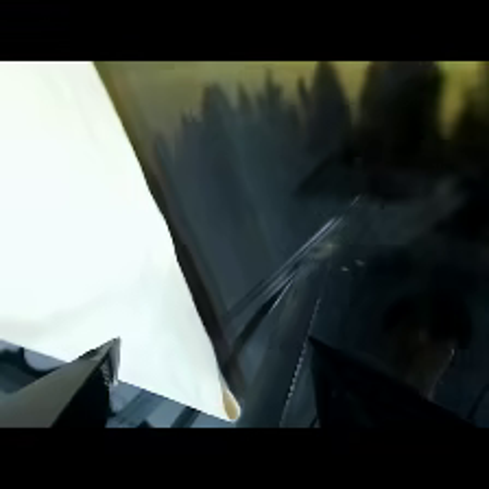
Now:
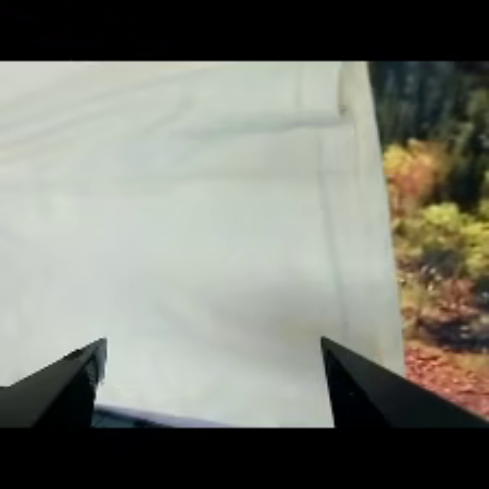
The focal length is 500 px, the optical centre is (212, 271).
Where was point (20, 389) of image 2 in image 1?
on the gripper
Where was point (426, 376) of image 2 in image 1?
out of view
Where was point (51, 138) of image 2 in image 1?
out of view
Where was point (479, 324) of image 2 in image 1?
out of view
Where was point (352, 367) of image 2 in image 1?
on the gripper
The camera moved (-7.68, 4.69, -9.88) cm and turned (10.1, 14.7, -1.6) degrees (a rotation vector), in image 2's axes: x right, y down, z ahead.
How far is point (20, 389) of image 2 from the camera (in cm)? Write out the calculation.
Match in image 1: it moves with the camera, so can't triangulate
Estimated depth ≈ 14.7 cm
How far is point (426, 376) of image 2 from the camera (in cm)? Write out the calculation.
Match in image 1: out of view, so can't triangulate
Estimated depth ≈ 29.5 cm
